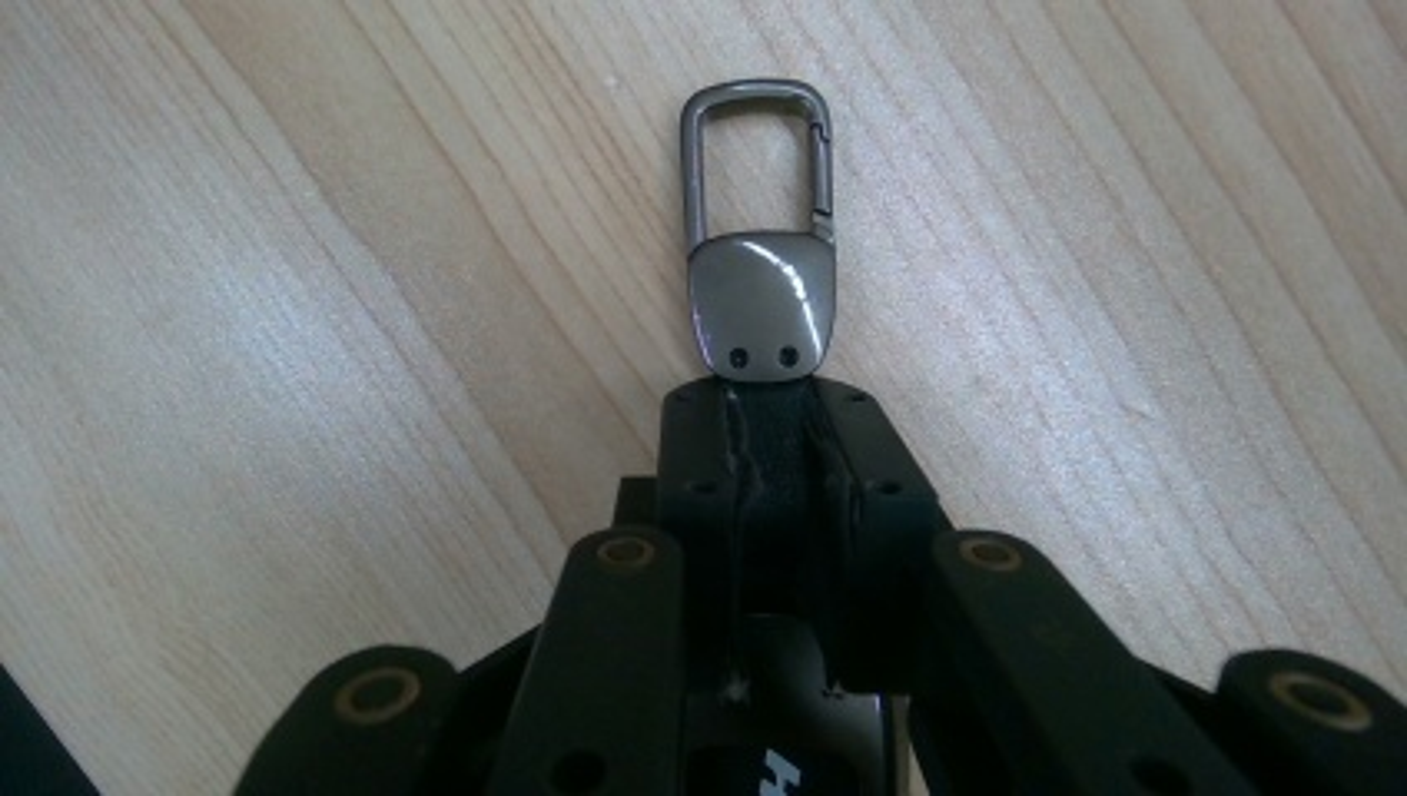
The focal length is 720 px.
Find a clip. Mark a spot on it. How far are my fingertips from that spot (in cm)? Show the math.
Where the fingertips would meet: at (759, 439), depth ≈ 11.2 cm
Clip: at (758, 213), depth ≈ 10.7 cm
Ahead = object depth - fingertip depth = 10.7 - 11.2 = -0.5 cm
Right of the fingertips ≈ -0.1 cm
Down from the fingertips ≈ -3.4 cm
Straight-line distance = √(ahead² + right² + down²) = √((-0.5)² + (-0.1)² + (-3.4)²) = 3.4 cm
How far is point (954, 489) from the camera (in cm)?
11.0
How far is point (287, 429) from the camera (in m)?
0.11
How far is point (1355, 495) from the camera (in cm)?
10.9
